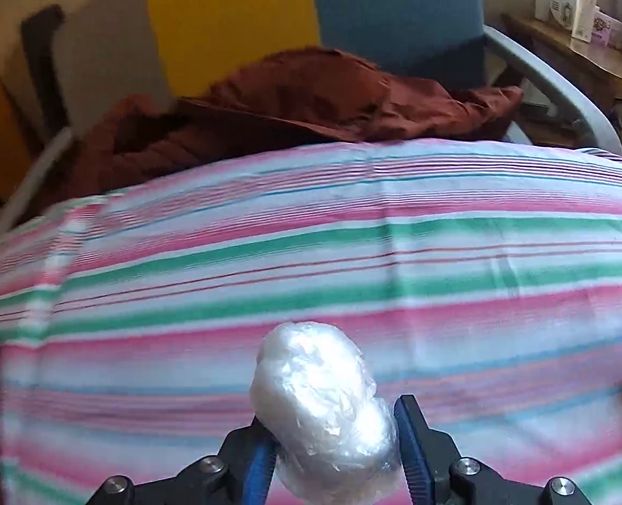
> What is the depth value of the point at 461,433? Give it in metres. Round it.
Depth: 0.13 metres.
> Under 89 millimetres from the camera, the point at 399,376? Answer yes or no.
no
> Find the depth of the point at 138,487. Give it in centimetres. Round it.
About 6 centimetres from the camera.
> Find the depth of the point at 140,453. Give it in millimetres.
149 millimetres from the camera.
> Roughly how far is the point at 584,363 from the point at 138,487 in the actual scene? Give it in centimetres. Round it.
Roughly 22 centimetres in a straight line.
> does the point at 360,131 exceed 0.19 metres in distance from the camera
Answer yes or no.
yes
